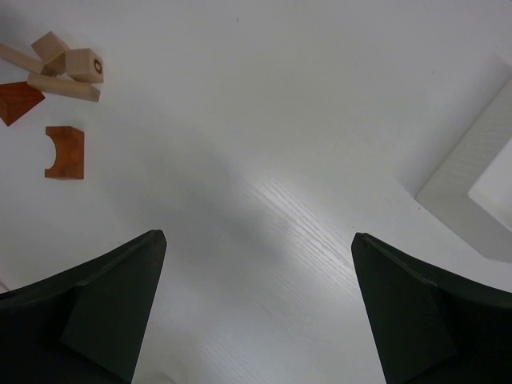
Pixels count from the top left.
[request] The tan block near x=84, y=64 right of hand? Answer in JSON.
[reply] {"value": false}
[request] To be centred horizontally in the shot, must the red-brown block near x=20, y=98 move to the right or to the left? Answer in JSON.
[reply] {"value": "right"}
